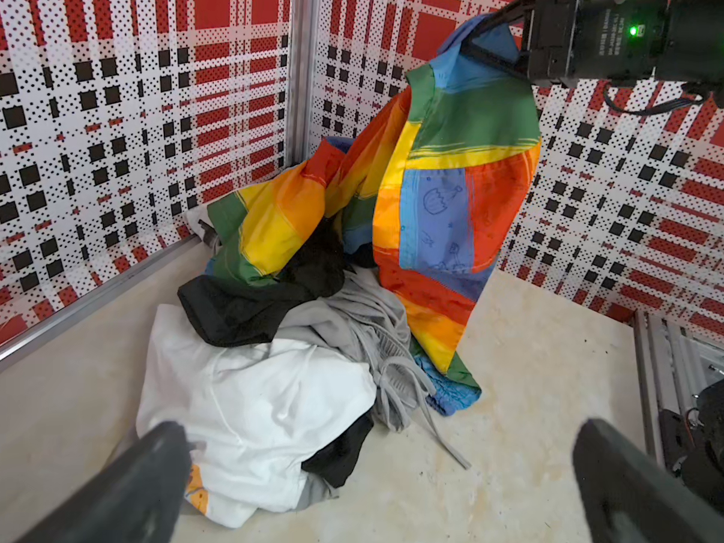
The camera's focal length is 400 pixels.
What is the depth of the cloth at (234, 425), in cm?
41.7
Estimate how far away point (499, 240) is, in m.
0.391
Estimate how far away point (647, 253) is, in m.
0.685
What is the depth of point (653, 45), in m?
0.281
